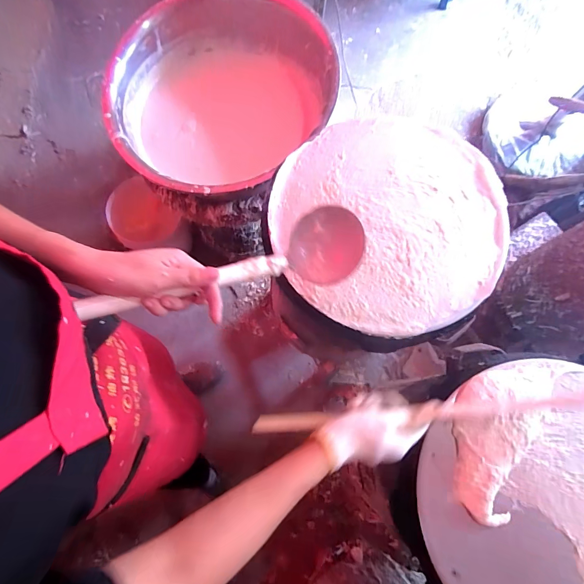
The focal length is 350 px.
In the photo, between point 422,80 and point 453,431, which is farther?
point 422,80

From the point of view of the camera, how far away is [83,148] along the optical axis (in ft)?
4.919

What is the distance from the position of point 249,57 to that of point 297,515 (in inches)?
56.87

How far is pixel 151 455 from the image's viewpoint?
0.521 meters

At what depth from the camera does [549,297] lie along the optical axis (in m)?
0.805

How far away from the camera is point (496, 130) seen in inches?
62.56

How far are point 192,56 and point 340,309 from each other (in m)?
0.864

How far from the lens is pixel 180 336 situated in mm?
1301

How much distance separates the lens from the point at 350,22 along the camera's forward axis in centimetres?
188.9

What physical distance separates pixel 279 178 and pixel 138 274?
0.342 m

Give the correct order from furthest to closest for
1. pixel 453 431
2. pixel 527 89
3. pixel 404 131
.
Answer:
1. pixel 527 89
2. pixel 404 131
3. pixel 453 431

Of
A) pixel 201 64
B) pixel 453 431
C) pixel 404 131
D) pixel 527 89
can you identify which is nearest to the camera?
pixel 453 431

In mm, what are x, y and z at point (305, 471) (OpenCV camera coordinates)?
(14, 205, 387)

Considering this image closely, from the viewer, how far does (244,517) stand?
34.7cm

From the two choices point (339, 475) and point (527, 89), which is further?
point (527, 89)

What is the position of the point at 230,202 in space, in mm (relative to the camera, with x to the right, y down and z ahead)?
(-152, -216, 857)

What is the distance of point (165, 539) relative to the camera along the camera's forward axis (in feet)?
1.045

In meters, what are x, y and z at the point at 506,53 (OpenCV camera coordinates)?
(1.011, -1.126, 1.807)

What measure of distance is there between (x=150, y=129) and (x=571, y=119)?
5.387ft

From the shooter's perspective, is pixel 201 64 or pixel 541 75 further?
pixel 541 75

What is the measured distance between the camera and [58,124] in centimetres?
154.3

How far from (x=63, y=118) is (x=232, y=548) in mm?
1861

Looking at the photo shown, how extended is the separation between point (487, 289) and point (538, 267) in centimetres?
39.6
